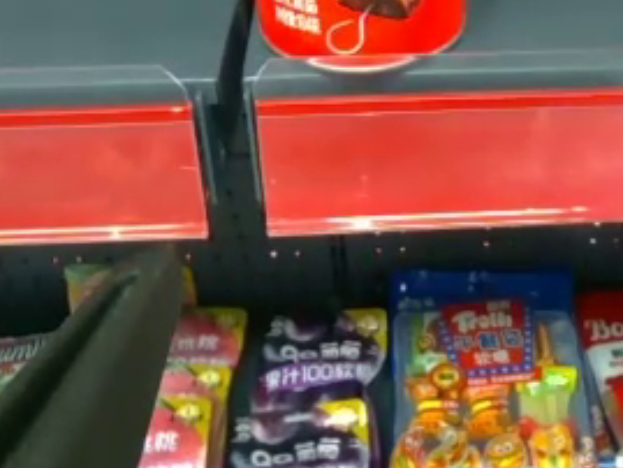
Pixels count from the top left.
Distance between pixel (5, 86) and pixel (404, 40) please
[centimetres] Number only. 11.6
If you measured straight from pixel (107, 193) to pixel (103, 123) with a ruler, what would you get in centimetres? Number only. 2.0
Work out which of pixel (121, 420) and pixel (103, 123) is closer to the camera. pixel (121, 420)
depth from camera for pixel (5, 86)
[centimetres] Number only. 23.9
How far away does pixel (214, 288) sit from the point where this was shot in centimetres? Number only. 70.2
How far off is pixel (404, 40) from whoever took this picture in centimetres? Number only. 22.1
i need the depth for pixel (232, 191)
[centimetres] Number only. 24.1
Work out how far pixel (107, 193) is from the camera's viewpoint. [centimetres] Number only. 23.9
